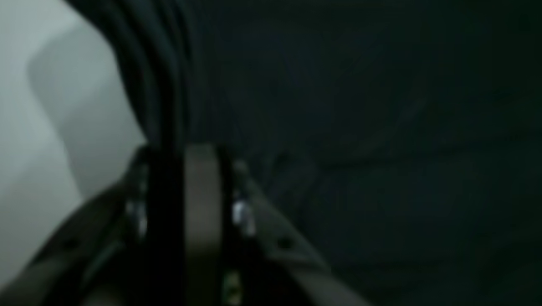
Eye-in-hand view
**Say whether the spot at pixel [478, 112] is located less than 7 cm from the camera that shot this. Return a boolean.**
false

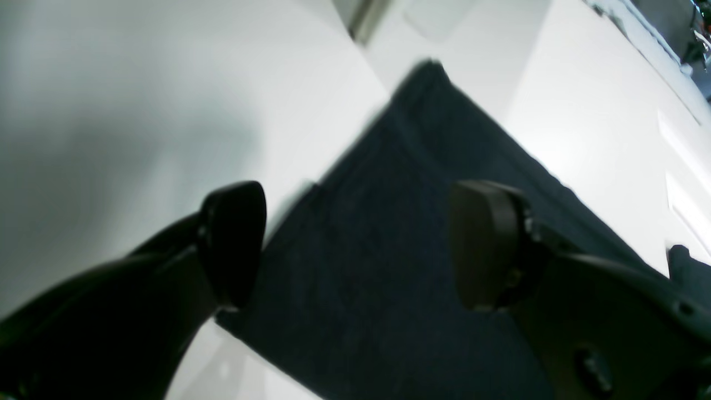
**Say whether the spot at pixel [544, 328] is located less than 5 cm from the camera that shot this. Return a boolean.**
false

